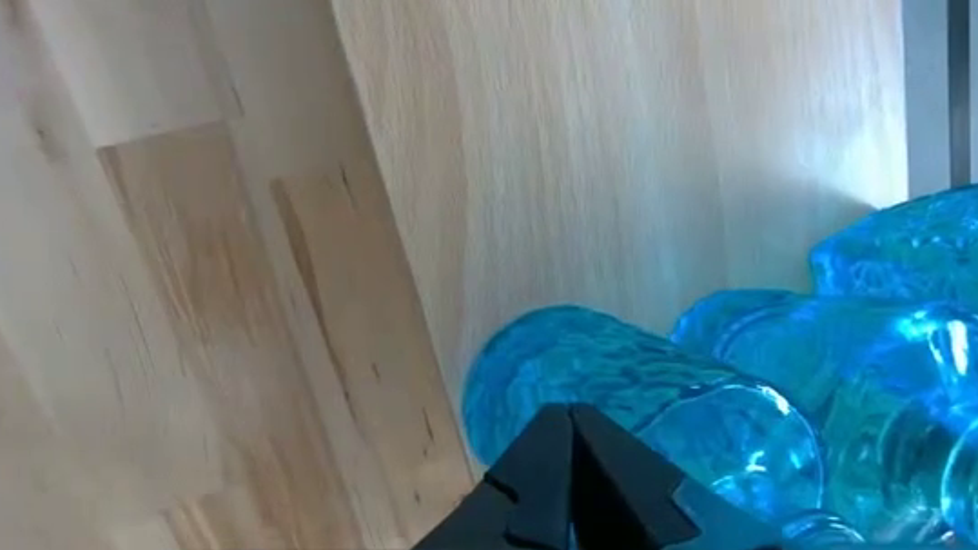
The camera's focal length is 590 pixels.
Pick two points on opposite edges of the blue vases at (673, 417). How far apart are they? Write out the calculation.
Physical span ≈ 9.8 cm
Endpoints: (469, 370), (819, 452)
Span in the image = √((819 − 469)² + (452 − 370)²) = 359 px
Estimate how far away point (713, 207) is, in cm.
20.5
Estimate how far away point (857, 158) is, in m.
0.223
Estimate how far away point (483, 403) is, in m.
0.177
